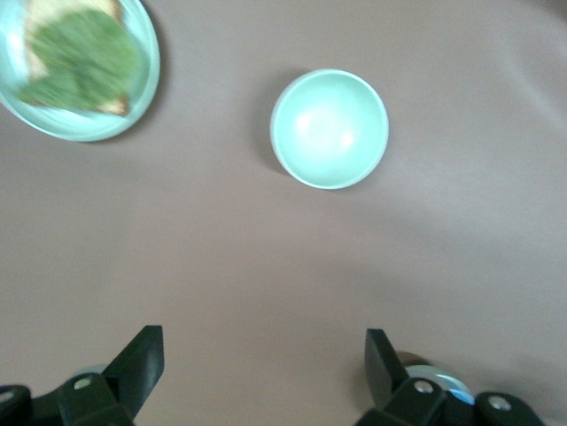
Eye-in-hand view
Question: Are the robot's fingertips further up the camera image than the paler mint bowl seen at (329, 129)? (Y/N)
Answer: N.

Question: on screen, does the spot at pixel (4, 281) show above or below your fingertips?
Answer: Above.

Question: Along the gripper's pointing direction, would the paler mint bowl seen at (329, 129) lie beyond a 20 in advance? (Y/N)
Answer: N.

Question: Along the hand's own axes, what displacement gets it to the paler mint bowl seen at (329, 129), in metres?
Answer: right by 0.065, up by 0.150, forward by 0.292

